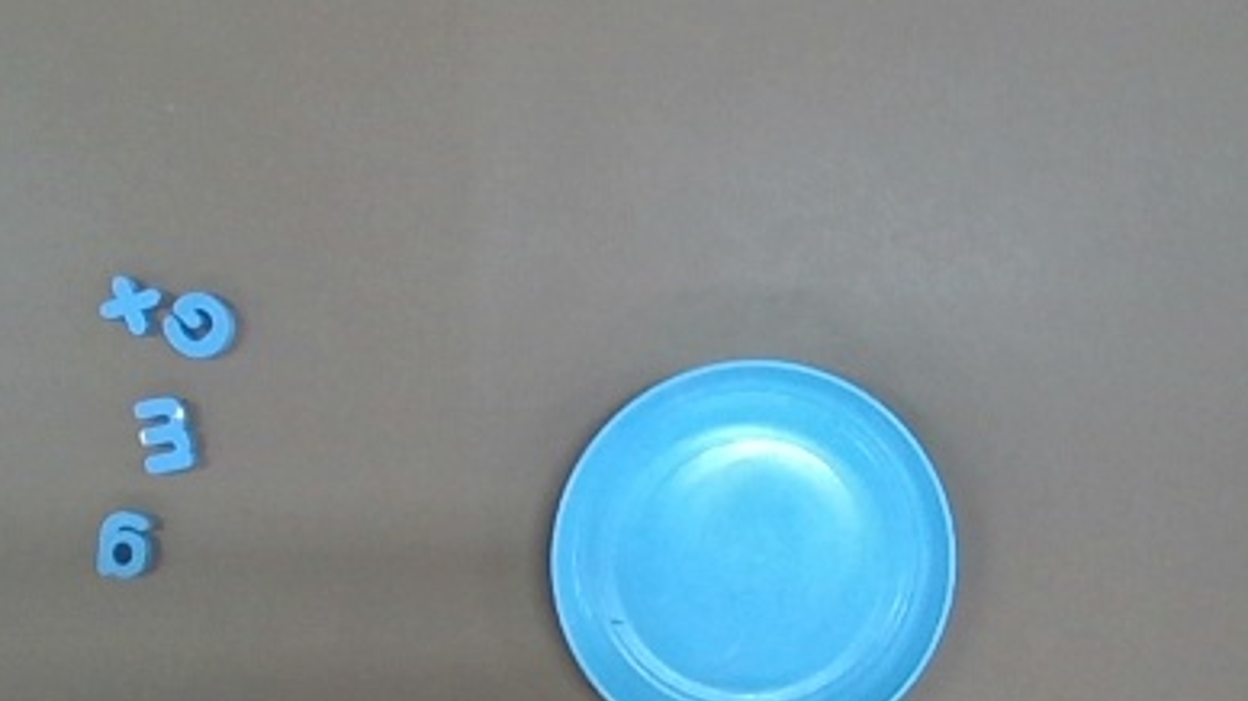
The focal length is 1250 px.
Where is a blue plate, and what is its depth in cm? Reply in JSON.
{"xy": [757, 519], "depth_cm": 62.7}
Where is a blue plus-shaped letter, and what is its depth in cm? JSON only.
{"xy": [133, 300], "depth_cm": 61.4}
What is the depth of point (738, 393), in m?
0.616
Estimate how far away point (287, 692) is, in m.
0.631
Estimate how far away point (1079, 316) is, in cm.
62.8
